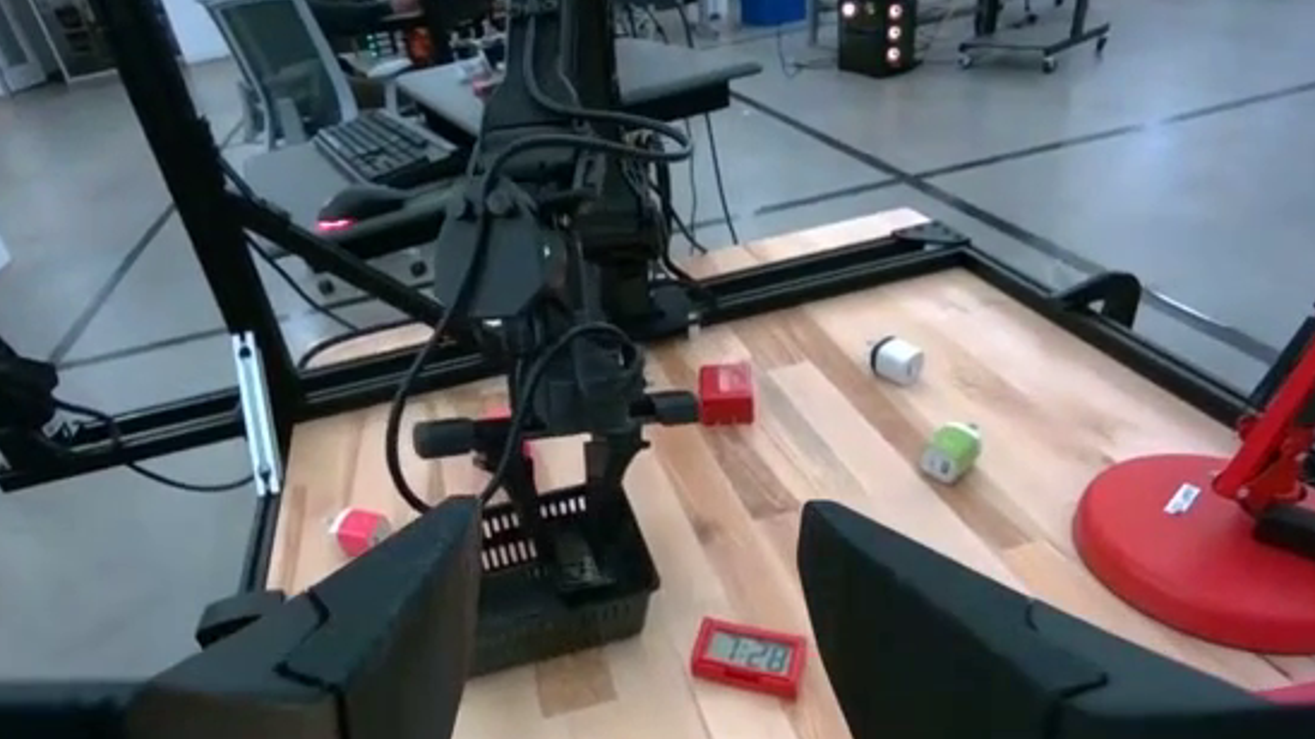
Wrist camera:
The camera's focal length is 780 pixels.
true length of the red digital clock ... 6.3cm.
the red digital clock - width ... 3.7cm.
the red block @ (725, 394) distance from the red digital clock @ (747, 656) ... 25.6cm.
